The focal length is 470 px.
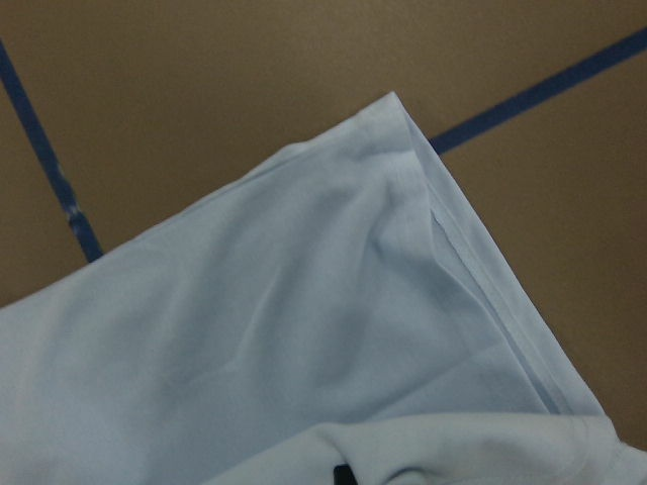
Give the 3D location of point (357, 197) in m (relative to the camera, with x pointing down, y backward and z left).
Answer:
(-0.022, -0.236, -0.016)

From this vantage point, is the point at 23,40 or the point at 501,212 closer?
the point at 501,212

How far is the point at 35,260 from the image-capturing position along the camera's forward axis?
10.10 inches

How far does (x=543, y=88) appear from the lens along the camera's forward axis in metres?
0.239

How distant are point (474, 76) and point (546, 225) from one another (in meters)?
0.085

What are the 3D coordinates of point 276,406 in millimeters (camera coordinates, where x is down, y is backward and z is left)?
(86, -242, 25)

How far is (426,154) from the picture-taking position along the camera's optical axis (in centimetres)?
23.8

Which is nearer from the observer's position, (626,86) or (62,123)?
(626,86)

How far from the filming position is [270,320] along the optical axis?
0.793 feet

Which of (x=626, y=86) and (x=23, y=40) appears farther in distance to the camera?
(x=23, y=40)

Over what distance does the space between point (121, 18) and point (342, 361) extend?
0.731 ft

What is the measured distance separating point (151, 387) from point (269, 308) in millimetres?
77

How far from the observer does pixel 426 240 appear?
23.6 cm

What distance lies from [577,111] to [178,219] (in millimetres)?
212

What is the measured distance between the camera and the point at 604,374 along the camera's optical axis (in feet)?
0.763

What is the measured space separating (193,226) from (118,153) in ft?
0.202

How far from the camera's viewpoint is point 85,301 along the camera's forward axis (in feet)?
0.811

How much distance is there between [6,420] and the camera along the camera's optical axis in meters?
0.252

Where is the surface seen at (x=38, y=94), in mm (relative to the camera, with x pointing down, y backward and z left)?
(-83, -262, 161)

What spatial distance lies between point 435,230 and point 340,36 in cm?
11.4

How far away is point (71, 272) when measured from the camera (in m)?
0.254
